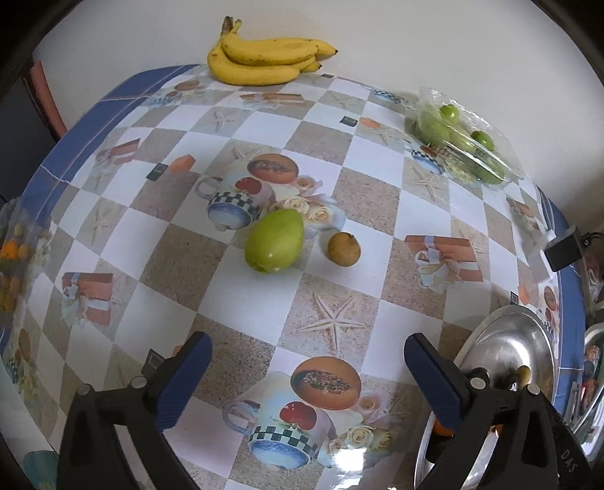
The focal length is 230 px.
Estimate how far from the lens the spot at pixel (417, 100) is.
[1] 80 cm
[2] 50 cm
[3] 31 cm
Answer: 3
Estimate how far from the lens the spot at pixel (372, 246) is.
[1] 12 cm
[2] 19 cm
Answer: 2
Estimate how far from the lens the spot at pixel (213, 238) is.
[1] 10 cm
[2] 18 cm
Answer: 2
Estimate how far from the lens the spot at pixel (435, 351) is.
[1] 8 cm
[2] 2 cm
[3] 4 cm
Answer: 1
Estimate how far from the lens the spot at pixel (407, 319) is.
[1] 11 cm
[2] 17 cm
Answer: 2
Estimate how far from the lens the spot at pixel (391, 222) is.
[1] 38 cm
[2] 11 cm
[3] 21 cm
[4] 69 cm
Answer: 3
